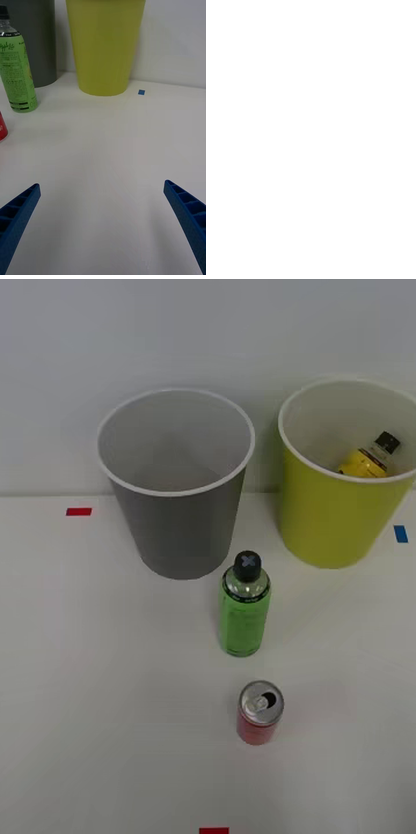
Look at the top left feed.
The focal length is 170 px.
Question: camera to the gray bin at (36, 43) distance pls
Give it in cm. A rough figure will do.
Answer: 45 centimetres, roughly.

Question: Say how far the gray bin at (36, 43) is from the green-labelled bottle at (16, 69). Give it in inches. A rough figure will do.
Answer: Best guess: 6 inches.

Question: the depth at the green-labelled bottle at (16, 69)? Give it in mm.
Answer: That's 348 millimetres.

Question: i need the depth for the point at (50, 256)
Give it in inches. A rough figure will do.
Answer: That's 7 inches.

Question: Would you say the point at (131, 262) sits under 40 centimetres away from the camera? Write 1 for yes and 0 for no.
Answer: 1

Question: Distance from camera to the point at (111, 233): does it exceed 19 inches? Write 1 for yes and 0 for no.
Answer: 0

